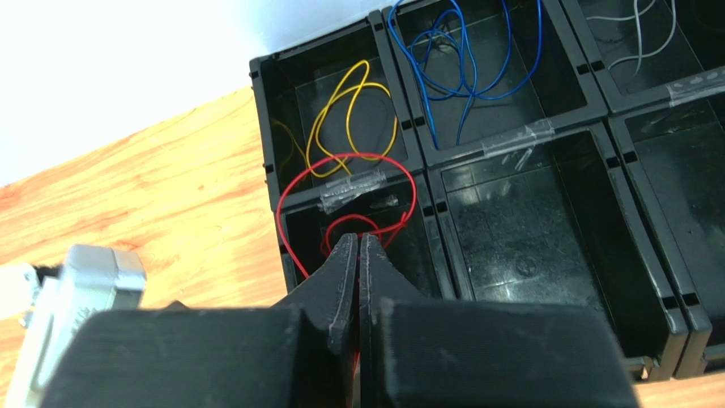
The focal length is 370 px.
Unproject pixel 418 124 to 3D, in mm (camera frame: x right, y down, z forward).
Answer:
(44, -57, 268)

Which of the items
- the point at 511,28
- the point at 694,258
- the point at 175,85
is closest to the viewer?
the point at 694,258

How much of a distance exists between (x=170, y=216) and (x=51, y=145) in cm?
17.0

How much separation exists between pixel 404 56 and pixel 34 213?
496mm

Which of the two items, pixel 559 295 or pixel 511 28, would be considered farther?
pixel 511 28

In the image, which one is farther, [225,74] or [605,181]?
[225,74]

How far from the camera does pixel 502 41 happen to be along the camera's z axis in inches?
13.43

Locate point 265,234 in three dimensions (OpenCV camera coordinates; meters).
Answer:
(-0.094, 0.033, 0.371)

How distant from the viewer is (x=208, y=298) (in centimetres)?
37.5

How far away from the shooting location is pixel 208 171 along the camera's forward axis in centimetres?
40.3

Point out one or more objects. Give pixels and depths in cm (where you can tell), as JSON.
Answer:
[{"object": "yellow cable", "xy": [348, 122]}, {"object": "red cable", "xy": [342, 156]}, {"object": "white cable", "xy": [640, 38]}, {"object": "blue cable", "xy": [463, 76]}, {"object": "black tray", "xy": [430, 208], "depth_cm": 25.7}]

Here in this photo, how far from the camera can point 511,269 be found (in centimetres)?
30.7

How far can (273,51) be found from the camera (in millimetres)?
370

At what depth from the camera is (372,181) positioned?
261 millimetres

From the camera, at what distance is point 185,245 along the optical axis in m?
0.393

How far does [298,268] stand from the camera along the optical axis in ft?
0.918

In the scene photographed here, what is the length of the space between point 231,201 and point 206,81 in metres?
0.130

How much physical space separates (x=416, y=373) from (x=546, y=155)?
0.291 m
